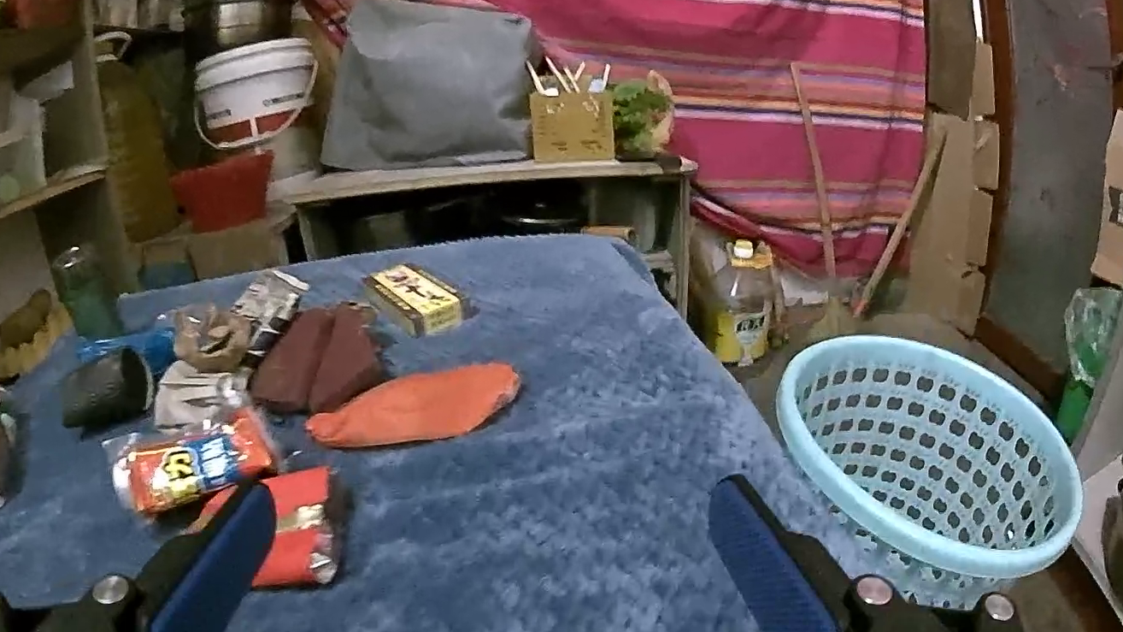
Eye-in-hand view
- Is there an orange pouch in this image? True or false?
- true
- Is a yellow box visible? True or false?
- true
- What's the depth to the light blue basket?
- 32.5 centimetres
